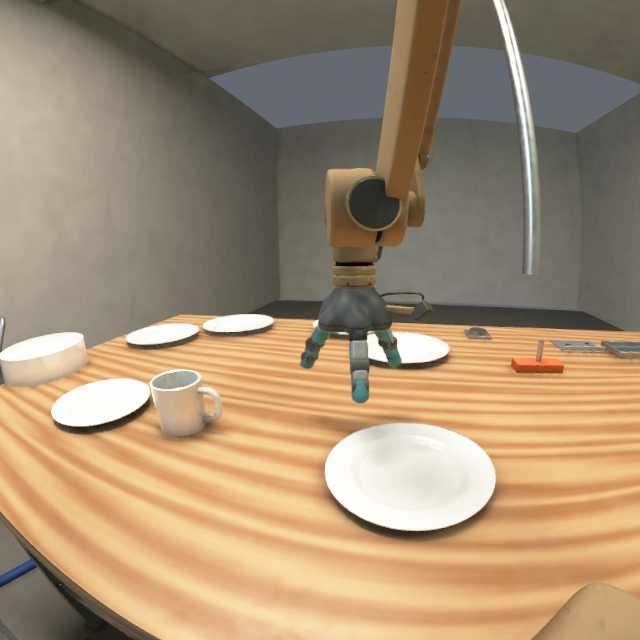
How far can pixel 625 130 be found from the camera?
305.9cm

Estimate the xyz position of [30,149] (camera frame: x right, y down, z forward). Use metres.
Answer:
(-2.307, -1.359, 1.646)

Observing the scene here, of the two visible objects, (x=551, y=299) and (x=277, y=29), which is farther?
(x=551, y=299)

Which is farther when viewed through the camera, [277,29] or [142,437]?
[277,29]

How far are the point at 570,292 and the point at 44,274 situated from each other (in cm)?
836.0

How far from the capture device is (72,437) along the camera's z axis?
16.84 inches

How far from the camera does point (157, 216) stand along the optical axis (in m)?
3.347

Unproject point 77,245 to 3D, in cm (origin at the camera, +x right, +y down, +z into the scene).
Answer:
(-215.6, -66.2, 232.6)

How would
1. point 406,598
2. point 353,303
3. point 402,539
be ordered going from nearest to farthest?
point 406,598 → point 402,539 → point 353,303

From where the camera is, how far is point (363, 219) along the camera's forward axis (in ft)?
0.965

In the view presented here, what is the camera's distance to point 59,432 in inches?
17.11

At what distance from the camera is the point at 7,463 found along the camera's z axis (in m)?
0.319

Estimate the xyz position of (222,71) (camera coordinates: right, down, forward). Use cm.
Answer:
(-140.6, -358.3, 366.4)

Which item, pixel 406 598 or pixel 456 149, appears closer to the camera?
pixel 406 598

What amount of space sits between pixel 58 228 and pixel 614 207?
7699 millimetres

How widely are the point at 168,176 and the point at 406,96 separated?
405.3 centimetres

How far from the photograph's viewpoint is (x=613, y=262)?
4139 millimetres

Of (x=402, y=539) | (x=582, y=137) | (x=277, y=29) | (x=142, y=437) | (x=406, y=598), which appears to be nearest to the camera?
(x=406, y=598)

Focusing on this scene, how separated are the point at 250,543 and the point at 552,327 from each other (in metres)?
5.427

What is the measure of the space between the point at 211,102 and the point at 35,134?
9.864 feet

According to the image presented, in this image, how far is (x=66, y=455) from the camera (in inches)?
14.88

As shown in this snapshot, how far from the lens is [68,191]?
2130 mm

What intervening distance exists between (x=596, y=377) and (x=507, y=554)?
60.5 cm
